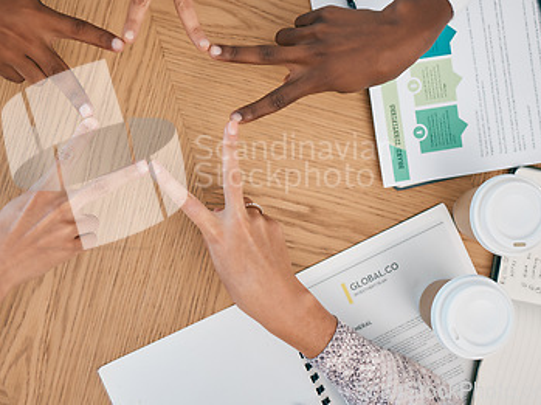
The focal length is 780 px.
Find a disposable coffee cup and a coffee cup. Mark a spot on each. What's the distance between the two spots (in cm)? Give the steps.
Disposable coffee cup: pixel (504, 214), depth ≈ 78.9 cm
Coffee cup: pixel (468, 315), depth ≈ 78.4 cm
Gap in the image plane ≈ 10.8 cm
Depth gap = 78.9 - 78.4 = 0.5 cm
Straight-line distance = sqrt(gap in the image plane^2 + depth gap^2) = sqrt(10.8^2 + 0.5^2) = 10.8 cm
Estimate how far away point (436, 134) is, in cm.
84.0
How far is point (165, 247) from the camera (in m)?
0.83
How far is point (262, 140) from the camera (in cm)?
83.5
